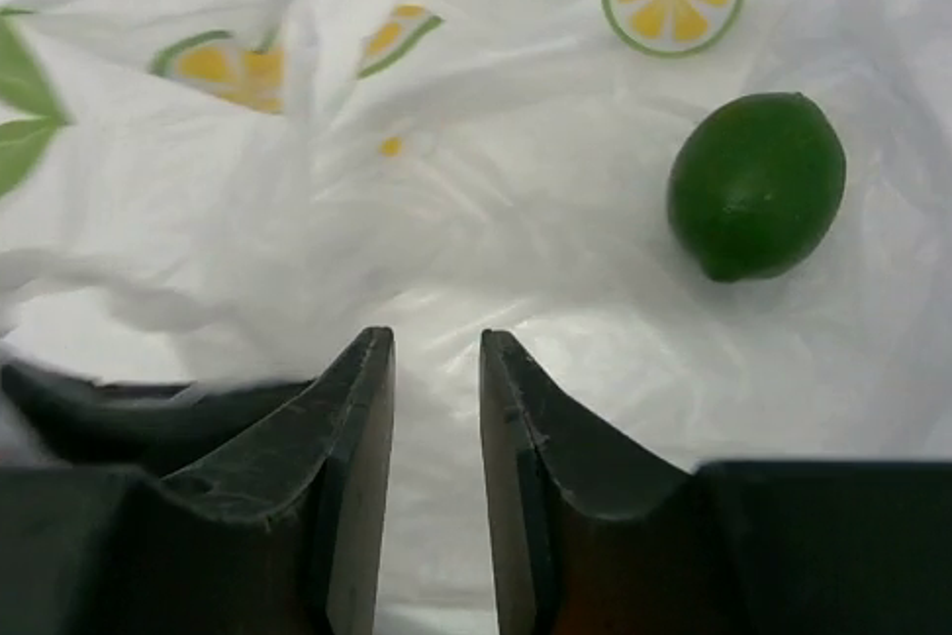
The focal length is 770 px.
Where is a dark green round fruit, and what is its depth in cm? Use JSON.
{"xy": [755, 185], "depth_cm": 29.5}
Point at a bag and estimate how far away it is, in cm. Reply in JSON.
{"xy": [461, 144], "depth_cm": 37.0}
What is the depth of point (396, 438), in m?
0.335
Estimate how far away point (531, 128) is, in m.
0.367
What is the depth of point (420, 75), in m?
0.382
